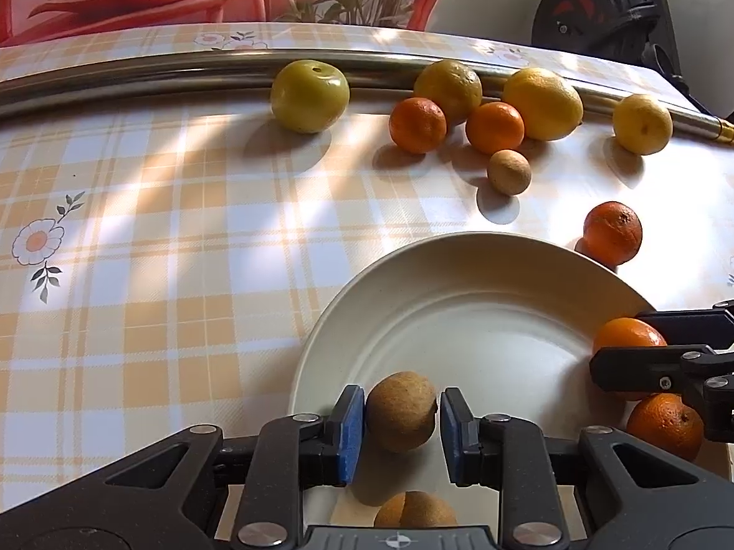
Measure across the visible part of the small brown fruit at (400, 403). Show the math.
Actual span ≈ 2.6 cm
Edges: (400, 372), (400, 451)
Span in the image = 451 - 372 = 79 px
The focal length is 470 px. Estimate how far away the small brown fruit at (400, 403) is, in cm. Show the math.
Distance from the camera = focal length × actual span / span in the image = 470 × 2.6 / 79 = 15.5 cm
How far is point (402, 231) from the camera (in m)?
0.24
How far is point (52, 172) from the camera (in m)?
0.21
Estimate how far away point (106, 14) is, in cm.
41.9
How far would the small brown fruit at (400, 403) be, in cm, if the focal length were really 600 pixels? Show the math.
Distance from the camera = focal length × actual span / span in the image = 600 × 2.6 / 79 = 19.7 cm
